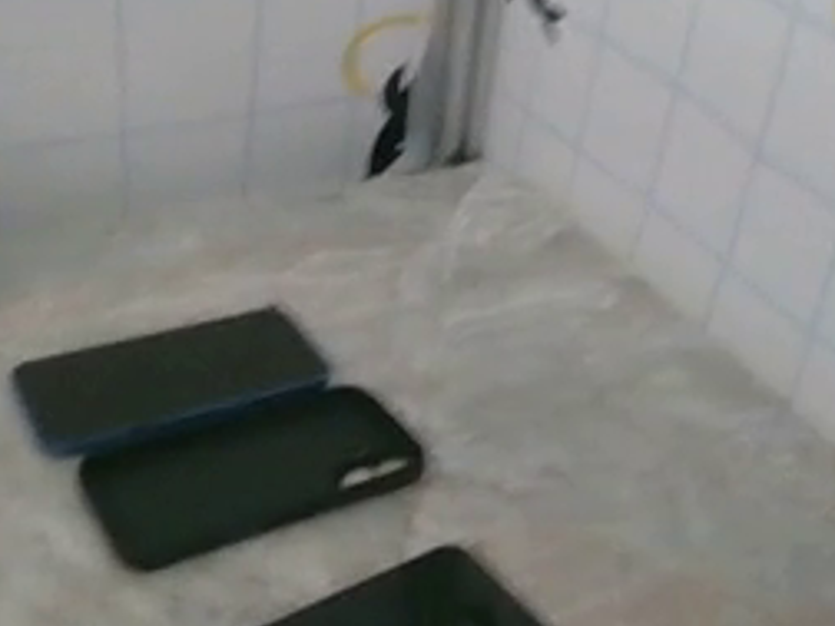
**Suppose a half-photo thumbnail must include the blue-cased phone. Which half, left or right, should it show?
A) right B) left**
B) left

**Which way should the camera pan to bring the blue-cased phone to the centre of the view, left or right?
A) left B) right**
A) left

